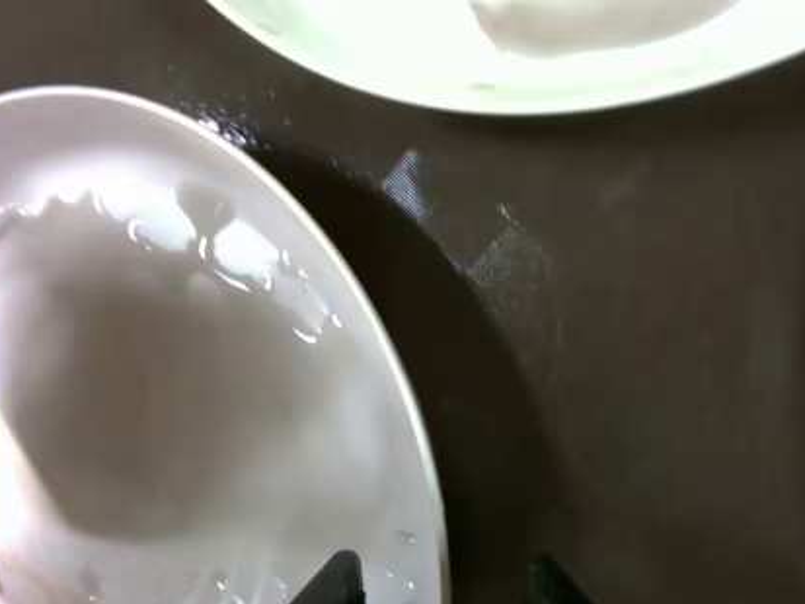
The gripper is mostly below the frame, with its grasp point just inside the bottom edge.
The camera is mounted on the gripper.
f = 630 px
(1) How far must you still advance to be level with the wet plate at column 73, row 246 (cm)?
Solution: 7.2
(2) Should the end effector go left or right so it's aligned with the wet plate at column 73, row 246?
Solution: left
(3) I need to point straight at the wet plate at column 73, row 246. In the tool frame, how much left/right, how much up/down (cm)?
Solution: 8.7 to the left, 3.2 up
